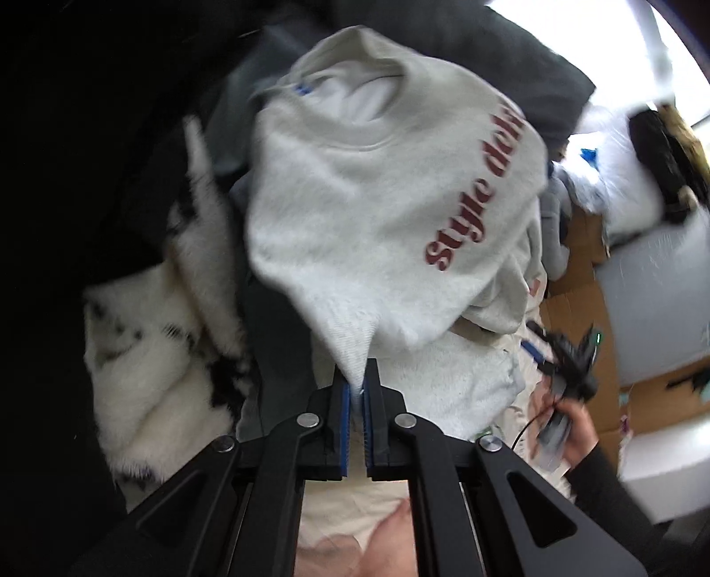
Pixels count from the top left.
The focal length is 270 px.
What's farther from the viewpoint: the spot at pixel [532, 376] or the spot at pixel [422, 457]? Answer: spot at pixel [532, 376]
How far is the spot at pixel [577, 361] from me, looking through this camera in inches? Number only. Answer: 12.6
Estimate the camera's range to the spot at pixel [345, 501]. I need it in inches. Number only. Answer: 10.9
What distance is there between the spot at pixel [345, 501] and the spot at pixel [531, 292] in inches? Number only. Answer: 24.8
